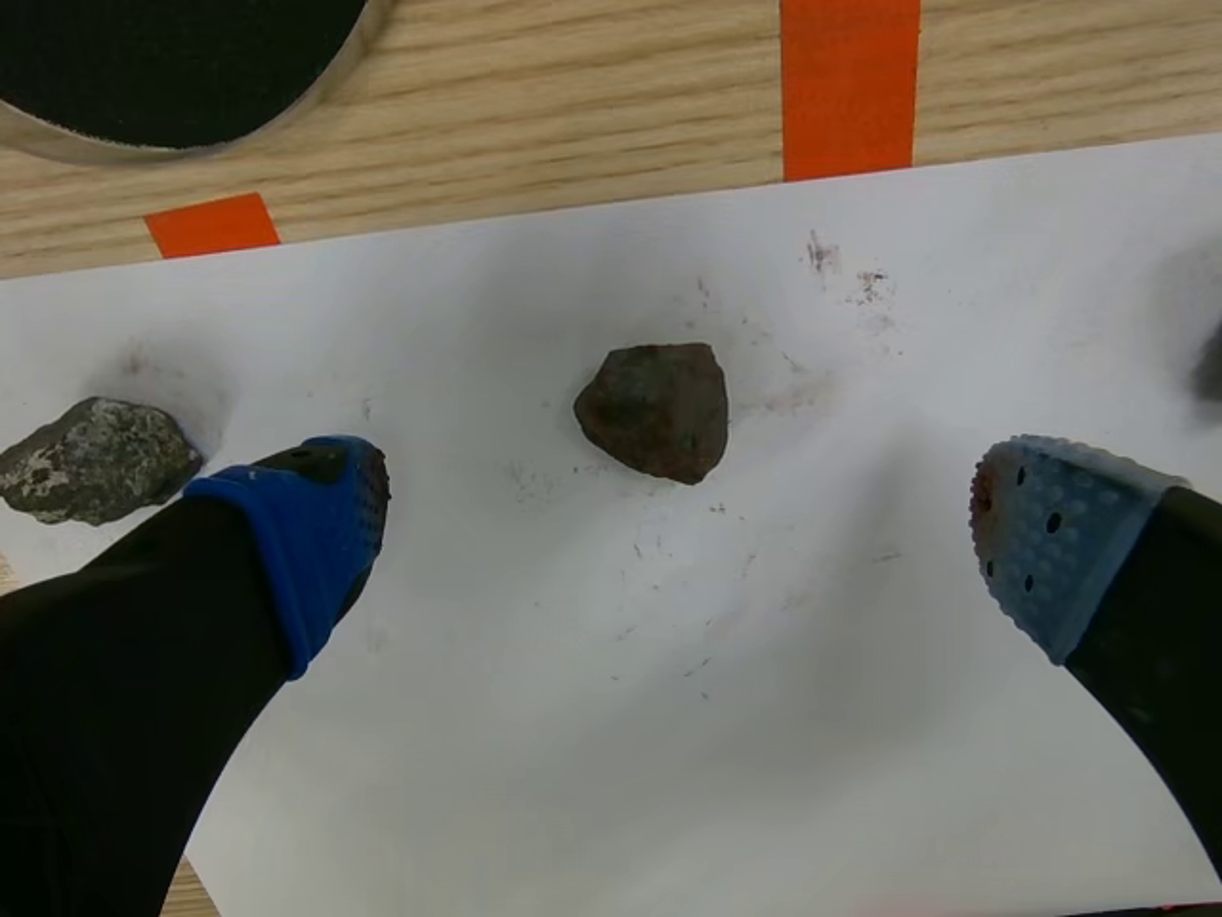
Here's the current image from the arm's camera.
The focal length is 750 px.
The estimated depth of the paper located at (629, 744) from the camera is 17.7 cm.
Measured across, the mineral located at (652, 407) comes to 2.6 cm.
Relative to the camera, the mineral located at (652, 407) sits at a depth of 11.8 cm.
